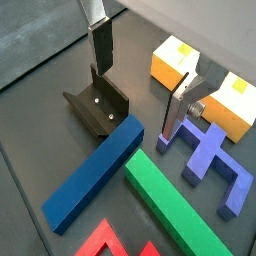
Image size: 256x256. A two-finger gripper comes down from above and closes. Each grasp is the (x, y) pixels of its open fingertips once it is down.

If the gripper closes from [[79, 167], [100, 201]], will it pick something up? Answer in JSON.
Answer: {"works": true}

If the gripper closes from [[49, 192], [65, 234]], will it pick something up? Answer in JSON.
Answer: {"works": false, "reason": "off_balance"}

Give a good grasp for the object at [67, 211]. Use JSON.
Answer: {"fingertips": [[86, 154], [112, 193]]}

